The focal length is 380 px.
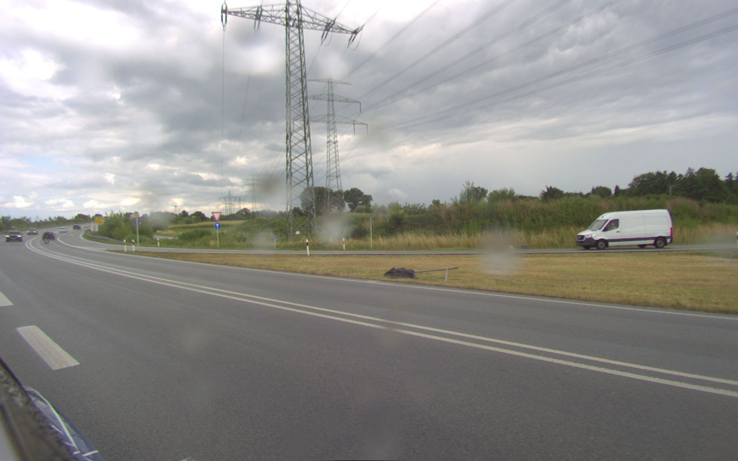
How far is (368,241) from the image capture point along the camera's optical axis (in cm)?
3867

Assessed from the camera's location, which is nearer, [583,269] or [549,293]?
[549,293]

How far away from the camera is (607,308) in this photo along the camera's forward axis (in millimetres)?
7576

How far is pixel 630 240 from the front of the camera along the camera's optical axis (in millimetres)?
26043

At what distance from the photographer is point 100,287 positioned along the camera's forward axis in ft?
38.4

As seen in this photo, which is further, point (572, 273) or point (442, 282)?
point (572, 273)

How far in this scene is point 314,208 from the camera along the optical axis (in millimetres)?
43750

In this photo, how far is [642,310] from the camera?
7.18 metres

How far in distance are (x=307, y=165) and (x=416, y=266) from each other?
93.0 ft

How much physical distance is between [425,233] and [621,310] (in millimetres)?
30318

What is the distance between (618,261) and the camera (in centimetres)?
1855

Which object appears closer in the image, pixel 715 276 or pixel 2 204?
pixel 2 204

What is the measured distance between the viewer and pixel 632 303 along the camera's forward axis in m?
7.79

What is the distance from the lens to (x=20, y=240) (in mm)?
61668

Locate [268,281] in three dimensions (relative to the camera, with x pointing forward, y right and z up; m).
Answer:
(12.62, -3.11, -1.65)

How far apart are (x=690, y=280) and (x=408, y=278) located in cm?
825

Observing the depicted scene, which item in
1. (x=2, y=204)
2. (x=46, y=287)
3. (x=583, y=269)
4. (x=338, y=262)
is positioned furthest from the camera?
(x=338, y=262)

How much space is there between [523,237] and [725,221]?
70.6 feet

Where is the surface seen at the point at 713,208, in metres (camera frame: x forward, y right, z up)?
(39.16, 35.74, 2.03)

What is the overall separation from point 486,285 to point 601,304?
11.7 feet

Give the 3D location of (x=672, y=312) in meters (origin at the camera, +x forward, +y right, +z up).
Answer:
(6.98, 5.63, -1.48)

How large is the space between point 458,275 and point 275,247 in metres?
28.5

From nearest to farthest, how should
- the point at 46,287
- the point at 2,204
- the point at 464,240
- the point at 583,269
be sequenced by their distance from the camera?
1. the point at 2,204
2. the point at 46,287
3. the point at 583,269
4. the point at 464,240
